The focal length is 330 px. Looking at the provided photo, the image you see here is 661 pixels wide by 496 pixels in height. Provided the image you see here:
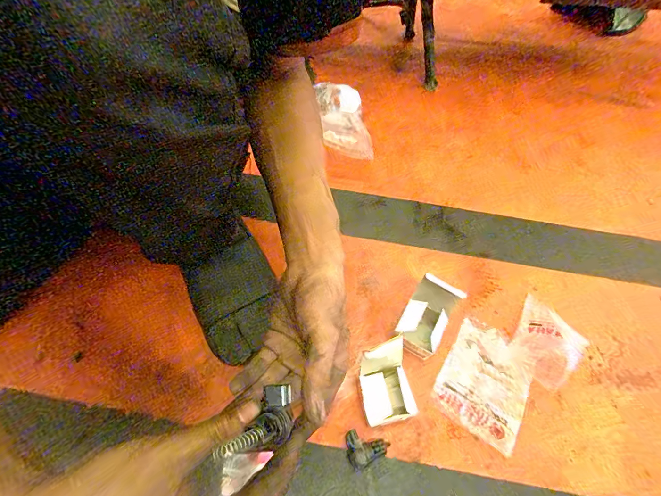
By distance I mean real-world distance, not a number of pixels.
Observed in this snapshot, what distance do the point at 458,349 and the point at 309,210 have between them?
0.30m

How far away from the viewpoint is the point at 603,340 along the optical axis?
466 millimetres

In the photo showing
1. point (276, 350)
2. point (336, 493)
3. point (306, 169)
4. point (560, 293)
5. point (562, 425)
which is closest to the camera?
point (276, 350)

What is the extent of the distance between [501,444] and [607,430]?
142 millimetres

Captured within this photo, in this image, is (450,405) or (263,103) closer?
(263,103)

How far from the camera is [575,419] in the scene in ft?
1.33

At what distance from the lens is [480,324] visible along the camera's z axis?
468mm

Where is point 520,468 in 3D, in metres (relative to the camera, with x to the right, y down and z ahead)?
(0.218, 0.253, 0.372)

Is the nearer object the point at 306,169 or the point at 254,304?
the point at 306,169

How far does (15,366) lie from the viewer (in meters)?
0.30

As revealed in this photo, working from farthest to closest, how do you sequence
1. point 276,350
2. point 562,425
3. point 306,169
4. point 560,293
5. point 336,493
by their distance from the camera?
1. point 560,293
2. point 562,425
3. point 336,493
4. point 306,169
5. point 276,350

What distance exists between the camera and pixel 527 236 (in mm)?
737

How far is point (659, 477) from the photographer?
0.37 meters

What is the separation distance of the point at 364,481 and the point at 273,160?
0.36 meters

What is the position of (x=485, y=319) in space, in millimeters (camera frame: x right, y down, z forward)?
(225, 104, 474)

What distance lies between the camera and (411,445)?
1.250 feet

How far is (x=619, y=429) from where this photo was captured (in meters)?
0.40

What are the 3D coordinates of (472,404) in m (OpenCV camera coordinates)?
(0.179, 0.196, 0.409)

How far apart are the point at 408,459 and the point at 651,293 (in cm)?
46.7

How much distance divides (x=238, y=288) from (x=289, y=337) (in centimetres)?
17.3

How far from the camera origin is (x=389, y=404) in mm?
378

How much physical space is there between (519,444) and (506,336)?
0.430ft
